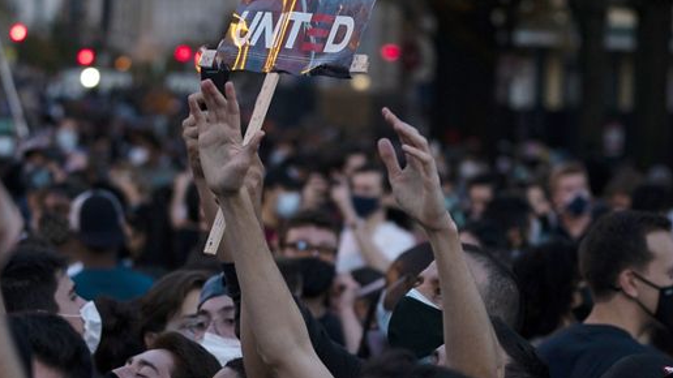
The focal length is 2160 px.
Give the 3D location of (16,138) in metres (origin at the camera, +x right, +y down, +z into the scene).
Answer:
(-4.62, -0.72, 31.21)

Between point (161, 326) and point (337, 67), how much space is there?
94.3 inches

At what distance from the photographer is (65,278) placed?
7.70m

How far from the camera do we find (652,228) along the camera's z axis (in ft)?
26.0

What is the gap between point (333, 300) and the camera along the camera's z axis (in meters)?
10.6

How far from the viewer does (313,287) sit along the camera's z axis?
9.68 metres

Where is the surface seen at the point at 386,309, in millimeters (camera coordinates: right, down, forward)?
(203, 489, 8771)

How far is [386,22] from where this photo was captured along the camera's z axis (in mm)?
73384

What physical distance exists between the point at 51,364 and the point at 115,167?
19.3 m

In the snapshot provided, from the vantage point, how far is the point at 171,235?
1587cm

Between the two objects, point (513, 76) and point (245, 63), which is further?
point (513, 76)

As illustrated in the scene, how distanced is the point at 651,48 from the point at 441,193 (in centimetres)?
2897

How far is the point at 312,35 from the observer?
20.6 ft

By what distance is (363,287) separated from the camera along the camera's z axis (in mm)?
11239

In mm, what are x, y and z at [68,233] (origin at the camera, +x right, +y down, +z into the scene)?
(-1375, 231, 11089)

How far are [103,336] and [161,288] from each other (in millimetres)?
422

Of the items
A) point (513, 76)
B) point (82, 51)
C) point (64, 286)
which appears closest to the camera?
point (64, 286)

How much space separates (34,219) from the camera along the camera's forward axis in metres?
15.1

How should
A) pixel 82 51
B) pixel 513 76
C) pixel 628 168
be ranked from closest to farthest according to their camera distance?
pixel 628 168 → pixel 82 51 → pixel 513 76

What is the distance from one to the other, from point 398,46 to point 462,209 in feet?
161

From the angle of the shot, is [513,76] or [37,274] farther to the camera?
[513,76]

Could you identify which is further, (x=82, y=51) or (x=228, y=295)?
(x=82, y=51)

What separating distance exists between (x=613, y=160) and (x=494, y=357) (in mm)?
32057
